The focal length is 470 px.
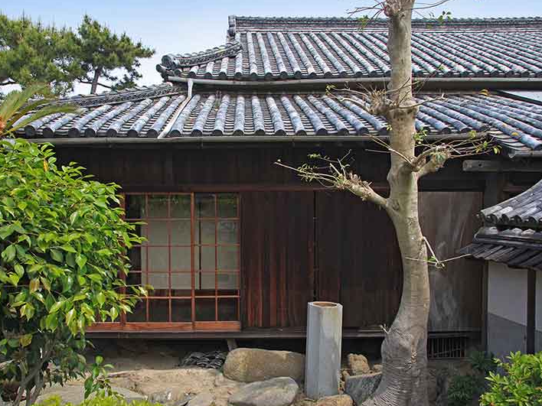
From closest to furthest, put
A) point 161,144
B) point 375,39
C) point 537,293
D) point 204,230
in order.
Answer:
point 537,293 → point 161,144 → point 204,230 → point 375,39

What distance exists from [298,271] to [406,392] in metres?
2.61

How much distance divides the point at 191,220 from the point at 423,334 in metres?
3.67

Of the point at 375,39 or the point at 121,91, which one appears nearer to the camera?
the point at 121,91

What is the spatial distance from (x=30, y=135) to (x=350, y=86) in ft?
18.1

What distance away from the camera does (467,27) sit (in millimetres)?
14999

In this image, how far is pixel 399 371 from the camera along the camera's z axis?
16.4 ft

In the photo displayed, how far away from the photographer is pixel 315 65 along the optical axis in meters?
9.40

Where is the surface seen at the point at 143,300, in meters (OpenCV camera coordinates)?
(-2.08, 1.58, 7.62)

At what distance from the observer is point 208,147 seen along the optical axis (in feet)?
22.2

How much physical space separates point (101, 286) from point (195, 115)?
13.1 ft

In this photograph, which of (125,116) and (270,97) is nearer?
(125,116)

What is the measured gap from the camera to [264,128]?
20.8ft

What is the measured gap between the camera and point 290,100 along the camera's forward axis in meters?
8.24

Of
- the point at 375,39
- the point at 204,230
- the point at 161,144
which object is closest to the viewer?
the point at 161,144

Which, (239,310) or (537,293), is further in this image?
(239,310)

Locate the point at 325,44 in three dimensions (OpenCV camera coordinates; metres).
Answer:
(1.32, -3.85, 11.73)

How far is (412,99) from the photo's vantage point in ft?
16.2

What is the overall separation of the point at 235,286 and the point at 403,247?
155 inches

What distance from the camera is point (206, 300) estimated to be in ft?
28.4

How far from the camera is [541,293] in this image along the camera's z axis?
5366 millimetres

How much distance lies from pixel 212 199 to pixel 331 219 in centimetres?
196

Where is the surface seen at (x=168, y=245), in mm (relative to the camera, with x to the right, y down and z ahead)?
(-1679, 687, 7660)
